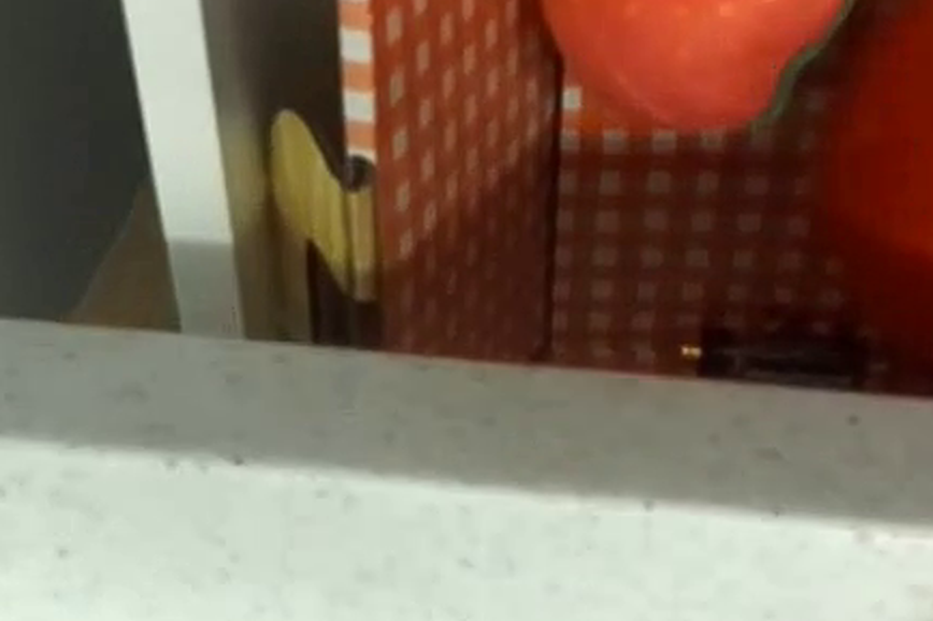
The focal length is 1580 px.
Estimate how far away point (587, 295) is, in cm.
37.7
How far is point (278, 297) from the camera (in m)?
0.31
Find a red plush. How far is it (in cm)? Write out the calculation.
Pixel: (689, 7)
Opposite edges: (548, 22), (828, 31)
Apparent size = √((828 - 548)² + (31 - 22)²) = 280 px
True size ≈ 5.0 cm
Depth = focal length · true size / apparent size = 1580 · 5.0 / 280 = 28.2 cm
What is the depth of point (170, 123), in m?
0.27
